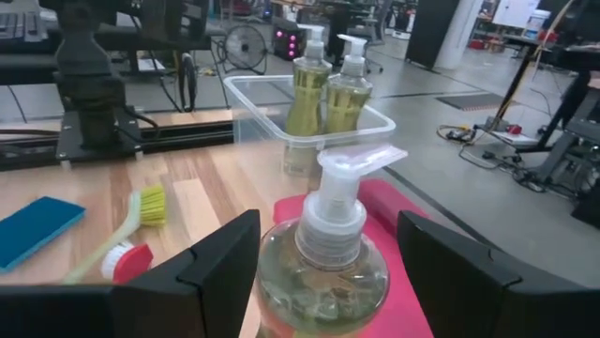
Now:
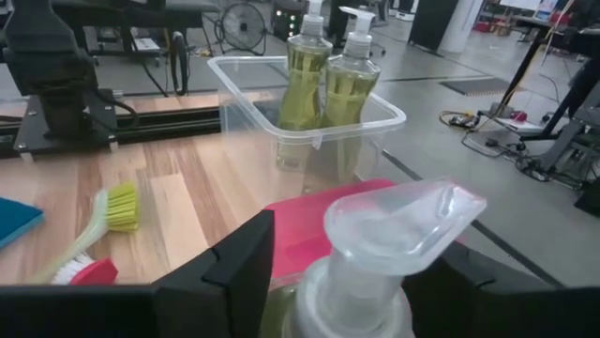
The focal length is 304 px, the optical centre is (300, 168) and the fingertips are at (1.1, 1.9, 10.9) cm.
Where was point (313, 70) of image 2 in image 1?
[315, 87]
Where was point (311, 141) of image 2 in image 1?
[316, 144]
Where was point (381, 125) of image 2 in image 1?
[374, 132]
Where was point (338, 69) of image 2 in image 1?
[337, 85]
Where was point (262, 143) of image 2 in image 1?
[271, 152]
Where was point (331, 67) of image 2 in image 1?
[331, 84]
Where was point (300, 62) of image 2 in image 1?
[304, 80]
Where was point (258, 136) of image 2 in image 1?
[267, 146]
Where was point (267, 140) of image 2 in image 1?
[276, 149]
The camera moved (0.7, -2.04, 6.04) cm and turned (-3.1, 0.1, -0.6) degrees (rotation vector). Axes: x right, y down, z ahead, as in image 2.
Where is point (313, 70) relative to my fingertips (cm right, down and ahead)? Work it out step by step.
Match in image 1: (315, 87)
Lens distortion: small
Corrected for the turn = (315, 87) rotated by (3.1, -0.1, 0.6) degrees = (316, 69)
Parallax in x = 316 − 313 = 3 px, too small to triangulate
Depth ≈ 33.2 cm
Right of the camera = (x − centre x) × depth / focal length = (313 − 300) × 33.2 / 304 = 1.4 cm
Down from the camera = (y − centre y) × depth / focal length = (70 − 168) × 33.2 / 304 = -10.7 cm
From the fingertips = (right, down, depth) − fingertips = (1.4, -10.7, 33.2) − (1.1, 1.9, 10.9) = (0.3, -12.6, 22.3) cm
Is that point where the fingertips would close? no
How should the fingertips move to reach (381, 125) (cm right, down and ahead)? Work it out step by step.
Match in image 1: (374, 132)
Lens distortion: small
Corrected for the turn = (374, 132) rotated by (3.1, -0.1, 0.6) degrees = (374, 116)
Parallax in y = 116 − 125 = -9 px, too small to triangulate
Depth ≈ 35.3 cm
Right of the camera = (x − centre x) × depth / focal length = (381 − 300) × 35.3 / 304 = 9.4 cm
Down from the camera = (y − centre y) × depth / focal length = (125 − 168) × 35.3 / 304 = -5.0 cm
From the fingertips = (right, down, depth) − fingertips = (9.4, -5.0, 35.3) − (1.1, 1.9, 10.9) = (8.3, -6.9, 24.4) cm
Is that point where the fingertips would close? no
